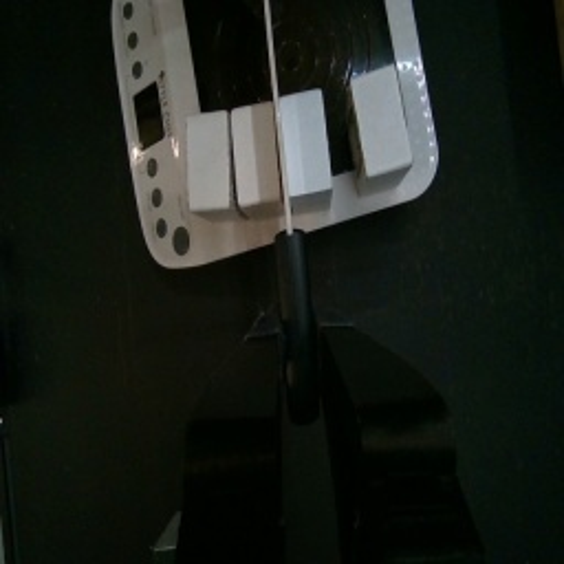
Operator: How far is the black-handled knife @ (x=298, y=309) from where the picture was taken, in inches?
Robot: Approx. 4.6 inches.
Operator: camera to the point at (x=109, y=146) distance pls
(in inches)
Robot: Approx. 9.8 inches.
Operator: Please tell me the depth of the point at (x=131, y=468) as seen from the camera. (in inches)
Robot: Approx. 9.3 inches.
